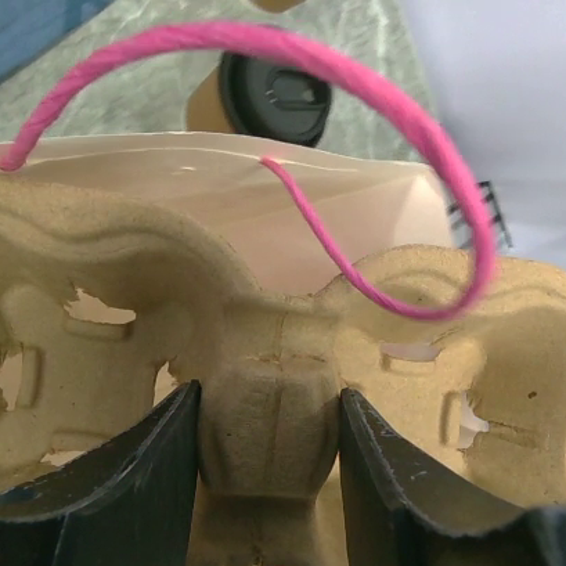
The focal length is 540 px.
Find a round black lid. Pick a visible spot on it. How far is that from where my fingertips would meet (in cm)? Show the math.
Where the fingertips would meet: at (272, 400), depth ~ 14.9 cm
Round black lid: at (276, 90), depth ~ 35.8 cm
Ahead = object depth - fingertip depth = 35.8 - 14.9 = 20.9 cm
Right of the fingertips ~ -0.6 cm
Down from the fingertips ~ -18.0 cm
Total distance = sqrt(ahead**2 + right**2 + down**2) = sqrt(20.9**2 + (-0.6)**2 + (-18.0)**2) = 27.6 cm
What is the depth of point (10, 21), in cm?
34.8
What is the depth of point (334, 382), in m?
0.137
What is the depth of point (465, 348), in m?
0.171
